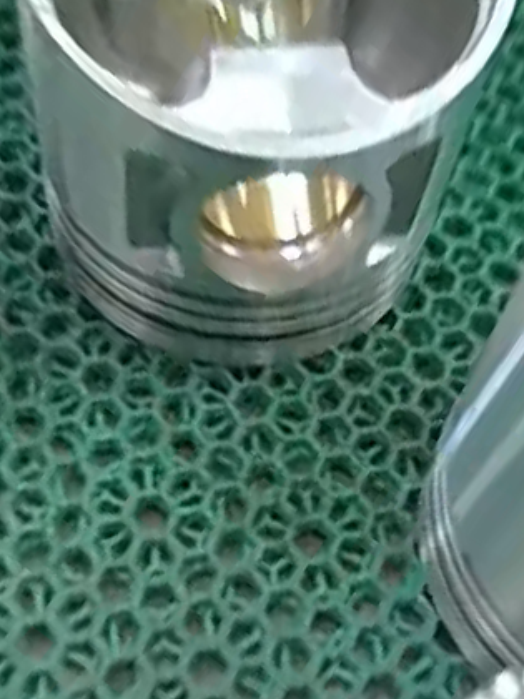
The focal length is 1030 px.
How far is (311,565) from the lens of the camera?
0.261m

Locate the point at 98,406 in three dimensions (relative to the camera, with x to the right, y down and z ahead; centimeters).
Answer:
(-4.4, 1.6, 27.9)

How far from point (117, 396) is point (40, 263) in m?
0.049

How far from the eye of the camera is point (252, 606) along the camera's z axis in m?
0.255

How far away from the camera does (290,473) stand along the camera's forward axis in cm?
27.4

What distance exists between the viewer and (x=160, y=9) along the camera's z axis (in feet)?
0.912

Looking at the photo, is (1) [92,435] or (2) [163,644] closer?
(2) [163,644]

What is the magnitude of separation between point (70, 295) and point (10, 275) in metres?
0.018

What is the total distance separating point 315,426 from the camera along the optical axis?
282mm

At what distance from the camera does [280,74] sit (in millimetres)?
230

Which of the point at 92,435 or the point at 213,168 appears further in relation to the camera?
the point at 92,435

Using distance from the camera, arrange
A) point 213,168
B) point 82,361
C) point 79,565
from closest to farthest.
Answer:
1. point 213,168
2. point 79,565
3. point 82,361

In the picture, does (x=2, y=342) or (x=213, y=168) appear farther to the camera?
(x=2, y=342)

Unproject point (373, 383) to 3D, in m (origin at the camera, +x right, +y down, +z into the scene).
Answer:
(0.031, 0.010, 0.292)

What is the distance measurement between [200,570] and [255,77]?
0.119 meters

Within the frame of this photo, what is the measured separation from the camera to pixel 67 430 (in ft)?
0.901

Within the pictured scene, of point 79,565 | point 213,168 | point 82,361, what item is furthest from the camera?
point 82,361

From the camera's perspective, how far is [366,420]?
0.937 ft

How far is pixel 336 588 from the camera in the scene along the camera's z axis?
259 mm

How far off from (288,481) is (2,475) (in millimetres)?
75

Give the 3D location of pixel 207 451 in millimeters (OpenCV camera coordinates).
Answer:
(-15, 28, 275)

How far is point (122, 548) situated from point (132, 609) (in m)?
0.016

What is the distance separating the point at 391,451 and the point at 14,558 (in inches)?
4.11
